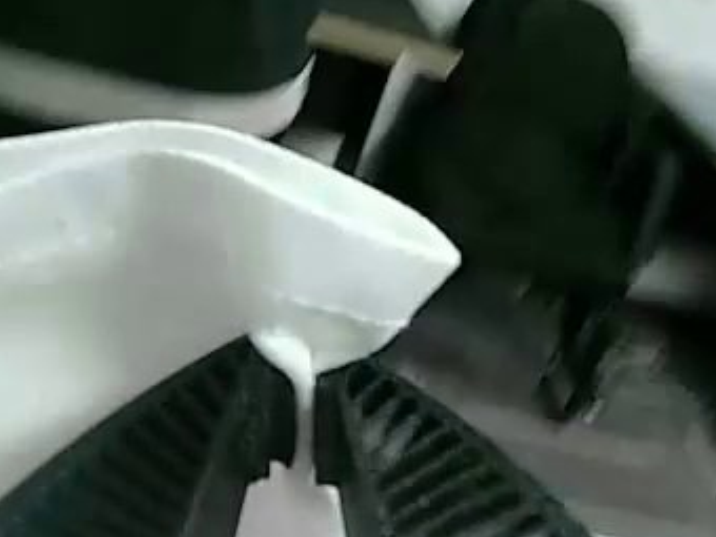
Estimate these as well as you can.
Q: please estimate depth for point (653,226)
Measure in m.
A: Close to 1.900 m.
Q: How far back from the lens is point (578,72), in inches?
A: Roughly 76.6 in.
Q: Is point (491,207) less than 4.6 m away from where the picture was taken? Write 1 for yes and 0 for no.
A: 1
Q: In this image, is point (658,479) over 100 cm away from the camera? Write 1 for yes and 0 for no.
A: 1
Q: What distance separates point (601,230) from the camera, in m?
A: It's roughly 1.939 m from the lens.
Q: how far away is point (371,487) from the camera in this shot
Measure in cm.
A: About 10.4 cm.
